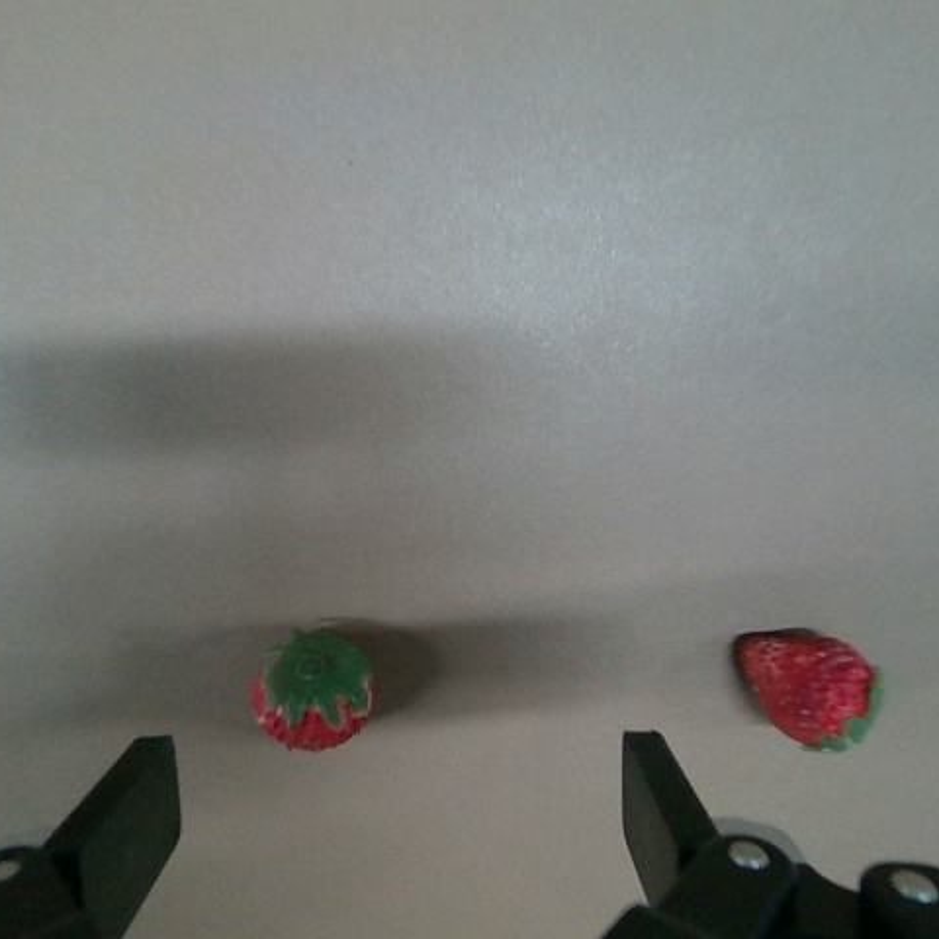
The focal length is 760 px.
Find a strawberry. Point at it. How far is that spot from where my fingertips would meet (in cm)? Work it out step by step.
Where the fingertips would meet: pixel (401, 748), depth ~ 16.4 cm
Strawberry: pixel (313, 685), depth ~ 20.2 cm
Forward = object depth - fingertip depth = 20.2 - 16.4 = 3.8 cm
Right of the fingertips ~ -2.6 cm
Down from the fingertips ~ -0.3 cm
Straight-line distance = sqrt(forward**2 + right**2 + down**2) = sqrt(3.8**2 + (-2.6)**2 + (-0.3)**2) = 4.6 cm
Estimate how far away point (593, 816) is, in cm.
23.3
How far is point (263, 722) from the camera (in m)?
0.201
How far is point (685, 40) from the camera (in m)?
0.188
